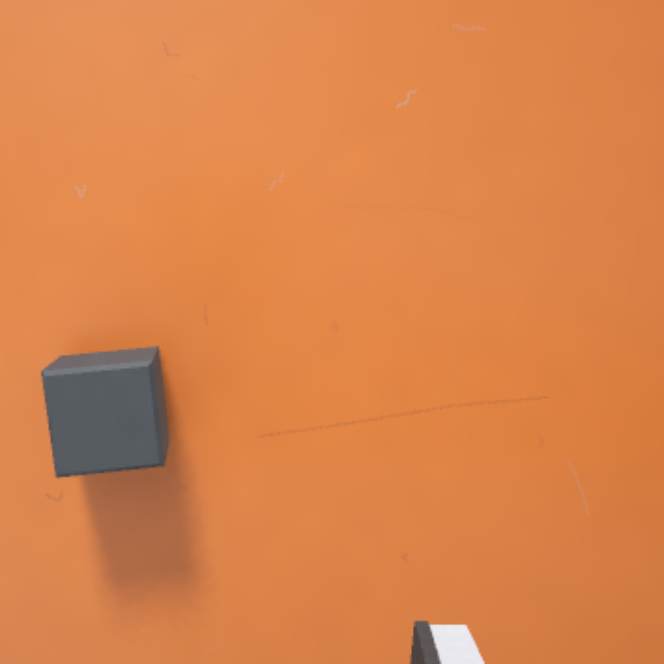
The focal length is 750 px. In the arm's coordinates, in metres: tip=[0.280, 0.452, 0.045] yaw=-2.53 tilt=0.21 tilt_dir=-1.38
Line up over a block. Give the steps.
Block: at (107, 412)
Going straight down, the gripper lands at: (202, 499)
Gap right in the image ~ -0.019 m
Gap up in the image ~ 0.027 m
Image right, in the arm's axes = (cos(yaw), sin(yaw)) = (cos(-2.53), sin(-2.53)) = (-0.819, -0.574)
Image up, in the arm's axes = (-sin(yaw), cos(yaw)) = (0.574, -0.819)
Move = gap right * image right + gap up * image up = -0.019 * (-0.819, -0.574) + 0.027 * (0.574, -0.819) = (0.031, -0.011) m
New position = tip + move = (0.280, 0.452) + (0.031, -0.011) = (0.311, 0.441) m
Length of the move = sqrt(0.031**2 + (-0.011)**2) = 0.033 m
Already lined up (within 0.02 m)? 0.033 >= 0.02, so no
